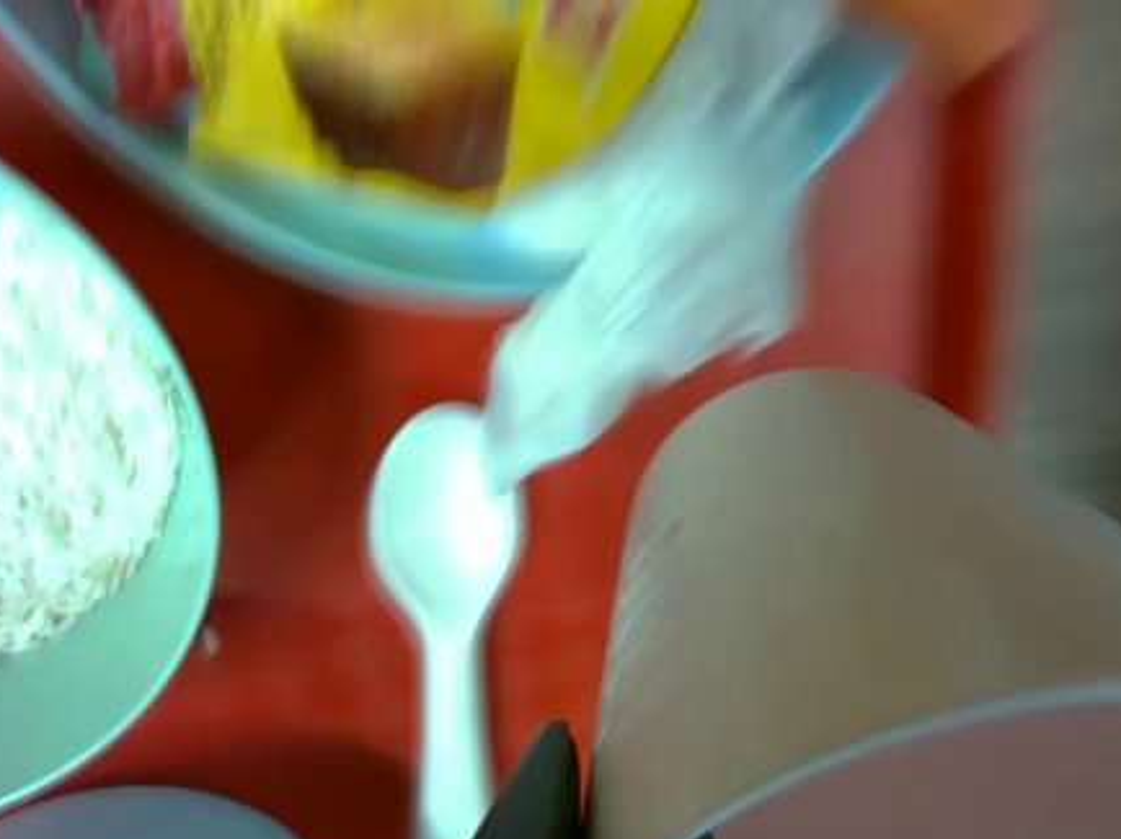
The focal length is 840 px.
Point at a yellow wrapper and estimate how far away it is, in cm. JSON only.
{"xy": [569, 52], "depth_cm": 9.8}
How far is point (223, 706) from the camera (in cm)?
19.5
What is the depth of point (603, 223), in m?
0.133
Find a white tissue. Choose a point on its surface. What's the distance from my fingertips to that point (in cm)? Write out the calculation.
Where the fingertips would meet: pixel (595, 764), depth ≈ 9.5 cm
White tissue: pixel (672, 215), depth ≈ 12.9 cm
Ahead = object depth - fingertip depth = 12.9 - 9.5 = 3.4 cm
Right of the fingertips ≈ 1.2 cm
Down from the fingertips ≈ -7.3 cm
Straight-line distance = √(ahead² + right² + down²) = √(3.4² + 1.2² + (-7.3)²) = 8.1 cm
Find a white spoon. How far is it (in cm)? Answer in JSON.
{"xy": [442, 527], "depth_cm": 18.2}
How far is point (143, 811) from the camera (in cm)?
18.3
